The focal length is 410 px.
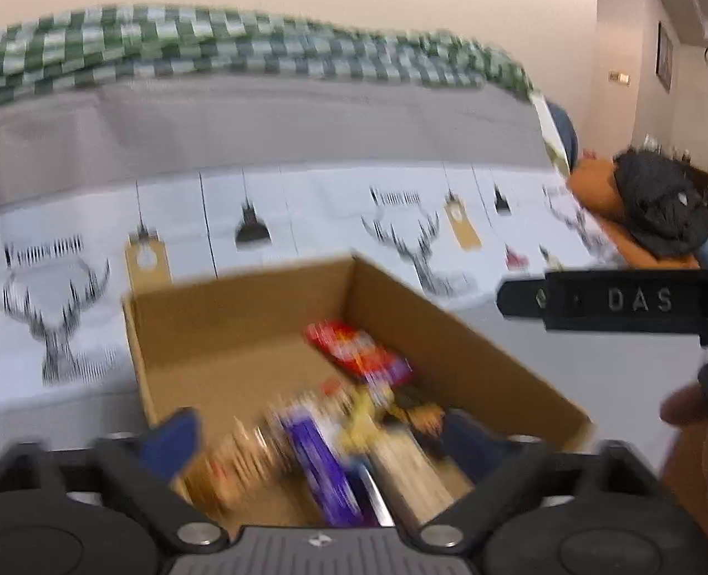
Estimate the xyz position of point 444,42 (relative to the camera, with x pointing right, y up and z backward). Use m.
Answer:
(0.238, 0.619, -0.893)

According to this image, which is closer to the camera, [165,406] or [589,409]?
[165,406]

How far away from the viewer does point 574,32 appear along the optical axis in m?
1.406

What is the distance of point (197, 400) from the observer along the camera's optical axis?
1.307 feet

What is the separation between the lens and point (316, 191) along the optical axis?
2.278ft

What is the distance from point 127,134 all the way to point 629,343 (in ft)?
3.047

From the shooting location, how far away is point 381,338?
1.625 ft

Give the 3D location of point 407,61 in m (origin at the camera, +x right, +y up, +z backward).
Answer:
(0.125, 0.497, -0.808)

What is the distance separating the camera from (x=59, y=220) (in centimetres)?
46.5

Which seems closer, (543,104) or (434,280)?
(434,280)

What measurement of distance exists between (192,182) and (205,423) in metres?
0.372

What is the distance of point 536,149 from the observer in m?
1.123

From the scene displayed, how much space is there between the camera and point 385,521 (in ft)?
0.909

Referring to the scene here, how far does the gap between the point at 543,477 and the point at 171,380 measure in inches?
16.56

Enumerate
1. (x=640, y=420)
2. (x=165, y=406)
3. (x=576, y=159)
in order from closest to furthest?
(x=165, y=406)
(x=640, y=420)
(x=576, y=159)

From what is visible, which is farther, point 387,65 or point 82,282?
point 387,65

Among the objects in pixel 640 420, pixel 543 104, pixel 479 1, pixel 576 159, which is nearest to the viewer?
pixel 640 420

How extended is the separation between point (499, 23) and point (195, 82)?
1072 mm

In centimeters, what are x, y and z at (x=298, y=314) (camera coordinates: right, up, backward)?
(-6.8, -3.3, -50.3)

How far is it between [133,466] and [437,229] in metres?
0.795

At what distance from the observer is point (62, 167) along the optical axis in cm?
45.9

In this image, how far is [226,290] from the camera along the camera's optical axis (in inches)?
16.97

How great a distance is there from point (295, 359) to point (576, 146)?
1410 millimetres
